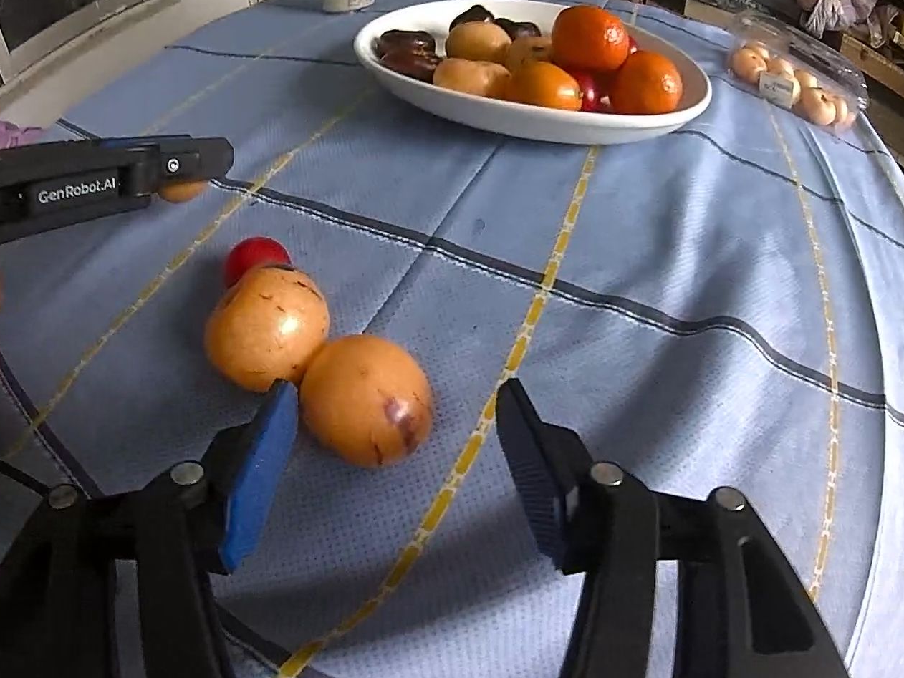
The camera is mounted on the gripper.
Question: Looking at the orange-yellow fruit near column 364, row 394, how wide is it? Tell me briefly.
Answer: Approximately 40 mm.

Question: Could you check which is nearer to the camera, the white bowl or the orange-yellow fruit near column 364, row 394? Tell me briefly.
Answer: The closer one is the orange-yellow fruit.

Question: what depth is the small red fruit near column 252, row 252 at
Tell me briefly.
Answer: 161 mm, roughly.

